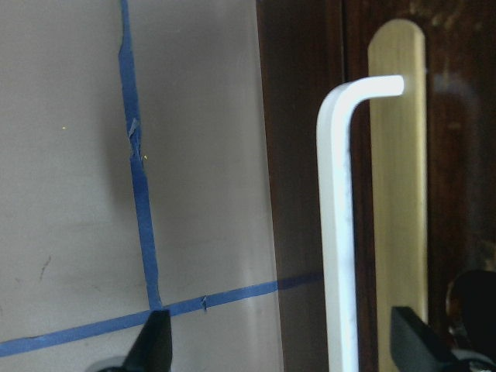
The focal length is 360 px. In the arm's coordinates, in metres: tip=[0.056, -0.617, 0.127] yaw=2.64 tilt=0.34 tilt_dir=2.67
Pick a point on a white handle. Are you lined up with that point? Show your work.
White handle: at (338, 106)
Going straight down, the gripper lands at: (210, 243)
Gap right in the image ≈ 0.013 m
Gap up in the image ≈ 0.088 m
Image right, in the arm's axes = (cos(yaw), sin(yaw)) = (cos(2.64), sin(2.64)) = (-0.877, 0.481)
Image up, in the arm's axes = (-sin(yaw), cos(yaw)) = (-0.481, -0.877)
Move = gap right × image right + gap up × image up = 0.013 × (-0.877, 0.481) + 0.088 × (-0.481, -0.877) = (-0.054, -0.071) m
New position = tip + move = (0.056, -0.617) + (-0.054, -0.071) = (0.002, -0.688) m
Distance to move = √((-0.054)² + (-0.071)²) = 0.089 m
Lined up (within 0.02 m)? 0.089 ≥ 0.02, so no
